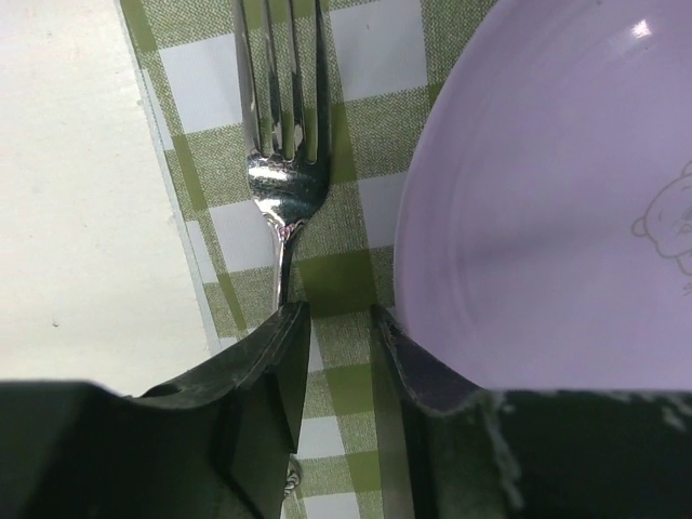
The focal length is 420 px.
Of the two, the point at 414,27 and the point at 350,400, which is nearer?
the point at 414,27

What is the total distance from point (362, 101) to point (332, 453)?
0.478ft

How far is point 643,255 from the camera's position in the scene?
0.455 feet

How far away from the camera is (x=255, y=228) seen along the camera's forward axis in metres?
0.14

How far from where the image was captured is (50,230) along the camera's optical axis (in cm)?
14.6

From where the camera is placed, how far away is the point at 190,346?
0.17 metres

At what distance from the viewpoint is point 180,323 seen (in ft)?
0.53

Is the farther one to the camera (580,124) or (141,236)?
(141,236)

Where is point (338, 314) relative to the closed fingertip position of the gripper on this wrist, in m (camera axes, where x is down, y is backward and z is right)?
(0.002, -0.006, 0.000)

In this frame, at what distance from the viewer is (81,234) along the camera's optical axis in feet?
0.48

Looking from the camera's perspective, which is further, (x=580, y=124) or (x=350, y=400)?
(x=350, y=400)

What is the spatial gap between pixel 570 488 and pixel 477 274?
11.8 centimetres

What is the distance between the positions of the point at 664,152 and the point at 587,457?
13.0 cm

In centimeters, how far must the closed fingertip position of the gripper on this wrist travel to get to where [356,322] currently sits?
1.2

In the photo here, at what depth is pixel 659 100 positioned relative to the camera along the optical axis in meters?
0.12

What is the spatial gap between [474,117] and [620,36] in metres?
0.04

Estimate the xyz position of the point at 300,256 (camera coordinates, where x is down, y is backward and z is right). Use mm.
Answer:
(-2, -146, -17)

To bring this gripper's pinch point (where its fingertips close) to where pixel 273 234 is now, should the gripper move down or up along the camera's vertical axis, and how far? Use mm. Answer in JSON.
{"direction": "up", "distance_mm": 26}

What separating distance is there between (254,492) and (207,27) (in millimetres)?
117

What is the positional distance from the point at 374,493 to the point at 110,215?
163 mm

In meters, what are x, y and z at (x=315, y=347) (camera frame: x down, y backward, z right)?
(0.032, -0.162, -0.014)

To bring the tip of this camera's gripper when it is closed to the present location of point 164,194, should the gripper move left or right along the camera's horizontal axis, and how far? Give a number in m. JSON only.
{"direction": "left", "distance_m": 0.057}

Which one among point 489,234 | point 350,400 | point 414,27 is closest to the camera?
point 414,27

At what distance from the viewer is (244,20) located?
0.381 ft

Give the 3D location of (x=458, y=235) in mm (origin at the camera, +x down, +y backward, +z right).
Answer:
(-9, -138, 35)

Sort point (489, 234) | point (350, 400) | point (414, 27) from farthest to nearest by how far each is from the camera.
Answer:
point (350, 400), point (489, 234), point (414, 27)

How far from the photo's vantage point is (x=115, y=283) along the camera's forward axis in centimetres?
15.4
